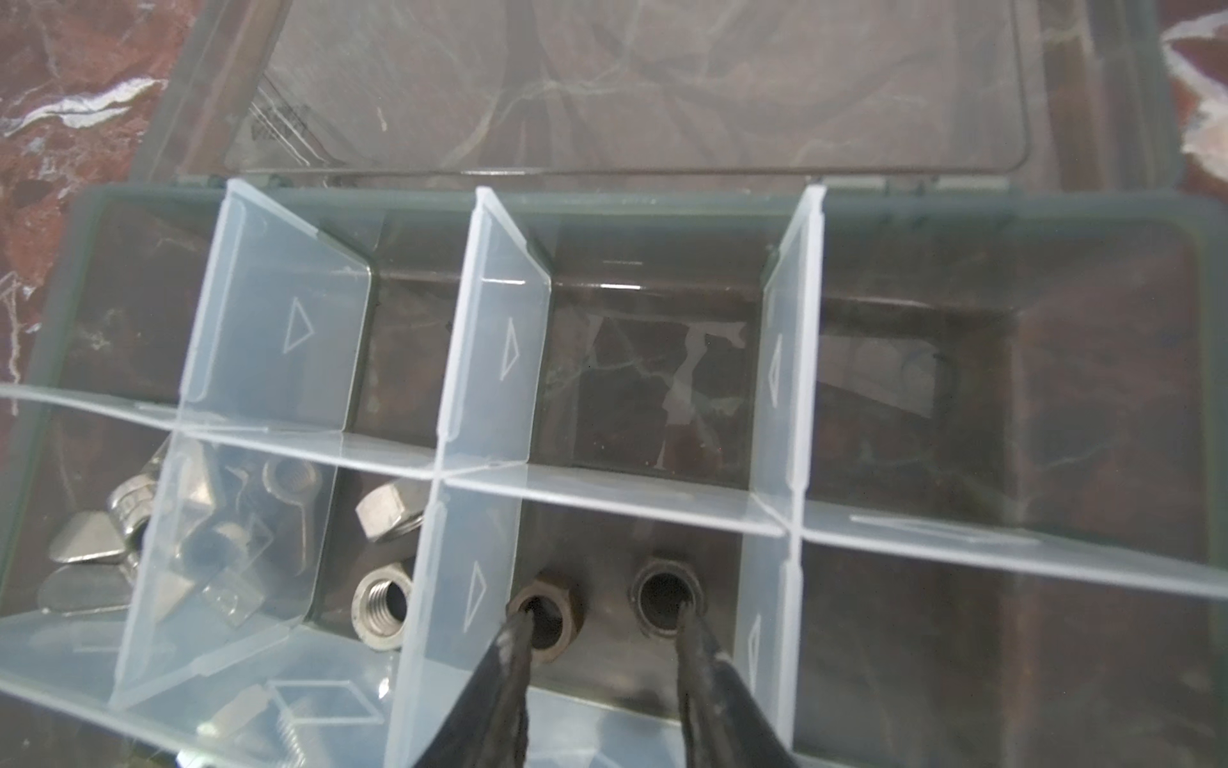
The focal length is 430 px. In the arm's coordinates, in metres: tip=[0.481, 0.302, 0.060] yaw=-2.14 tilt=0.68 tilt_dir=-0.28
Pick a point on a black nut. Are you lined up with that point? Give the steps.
Black nut: at (547, 598)
Spot straight below the gripper: (624, 584)
Offset right in the picture: about -0.023 m
Offset up in the picture: about -0.004 m
Picture right, in the arm's axes = (cos(yaw), sin(yaw)) = (cos(-2.14), sin(-2.14)) = (-0.539, -0.842)
Picture up, in the arm's axes = (-sin(yaw), cos(yaw)) = (0.842, -0.539)
Move = offset right * picture right + offset up * picture up = -0.023 * (-0.539, -0.842) + (-0.004) * (0.842, -0.539) = (0.009, 0.022) m
Target = tip + move = (0.481, 0.302) + (0.009, 0.022) = (0.490, 0.324) m
Distance to move = sqrt(0.009^2 + 0.022^2) = 0.024 m
Lined up (within 0.02 m)? 0.024 >= 0.02, so no
